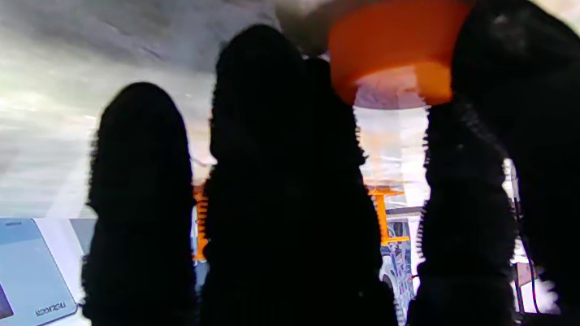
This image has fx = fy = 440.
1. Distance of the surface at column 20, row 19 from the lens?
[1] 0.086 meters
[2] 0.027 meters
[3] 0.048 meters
[1] 0.086 meters
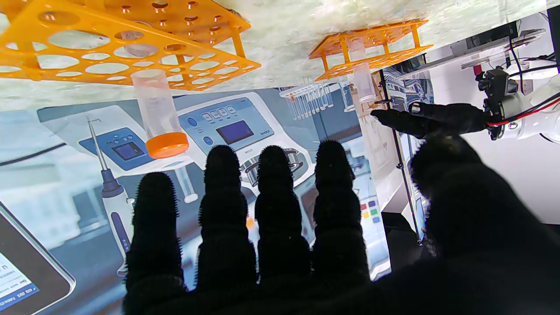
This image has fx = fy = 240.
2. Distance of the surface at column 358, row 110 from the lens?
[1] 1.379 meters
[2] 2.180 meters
[1] 1.379 meters
